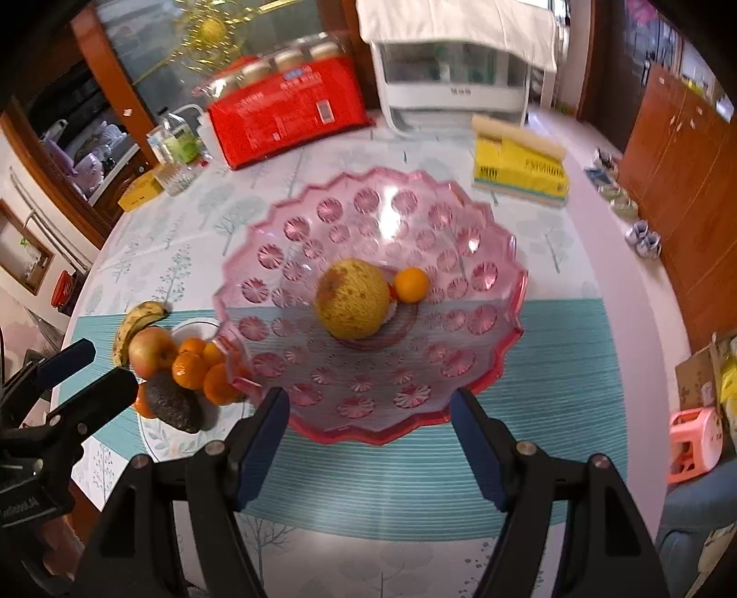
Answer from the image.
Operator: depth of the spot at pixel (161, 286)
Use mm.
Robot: 366 mm.
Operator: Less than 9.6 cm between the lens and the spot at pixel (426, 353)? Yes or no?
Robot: No.
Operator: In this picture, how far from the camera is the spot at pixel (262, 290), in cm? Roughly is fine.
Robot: 27 cm.
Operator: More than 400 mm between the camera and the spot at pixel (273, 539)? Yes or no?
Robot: No.
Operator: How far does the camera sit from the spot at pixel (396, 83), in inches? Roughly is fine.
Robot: 13 in.
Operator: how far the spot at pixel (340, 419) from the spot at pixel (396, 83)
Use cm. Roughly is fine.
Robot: 45 cm.
